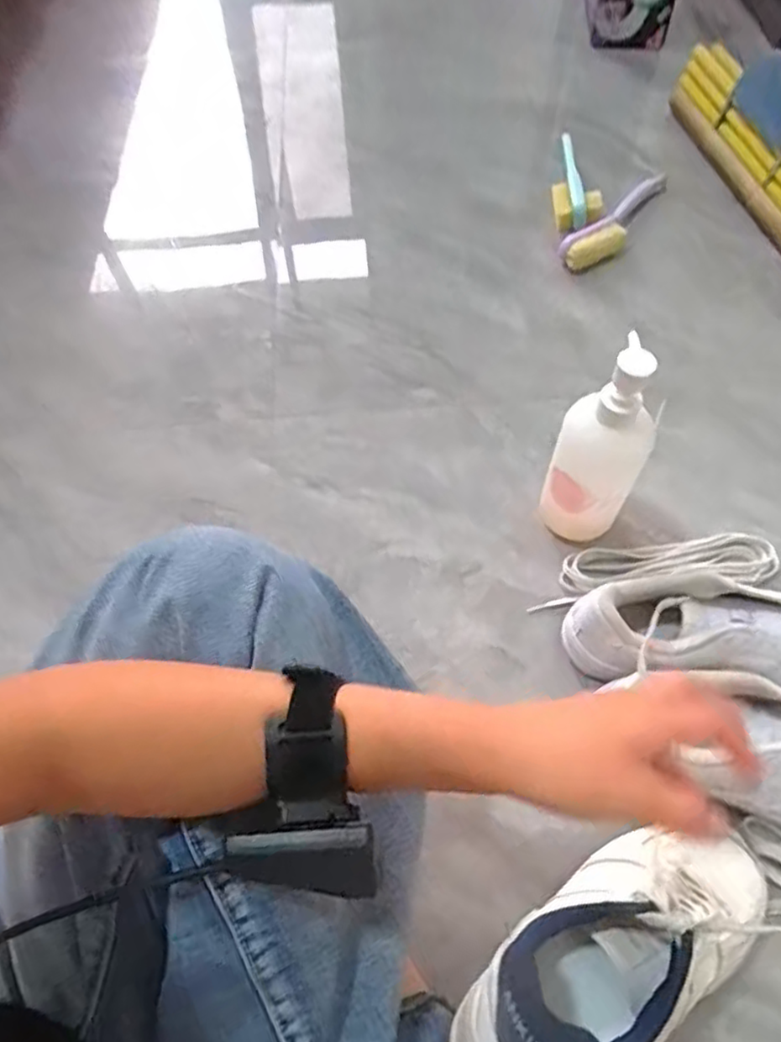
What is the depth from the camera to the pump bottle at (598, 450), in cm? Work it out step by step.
Opposite edges: (649, 352), (557, 537)
Actual span across the view ≈ 17.4 cm
Span in the image = √((649 − 557)² + (537 − 352)²) = 207 px
Focal length ≈ 660 px
Depth = focal length × actual span ÷ span in the image = 660 × 17.4 ÷ 207 = 55.5 cm
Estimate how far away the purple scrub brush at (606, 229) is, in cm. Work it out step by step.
Opposite edges: (563, 263), (665, 188)
Actual span across the view ≈ 16.5 cm
Span in the image = √((665 − 563)² + (263 − 188)²) = 127 px
Depth = focal length × actual span ÷ span in the image = 660 × 16.5 ÷ 127 = 85.7 cm
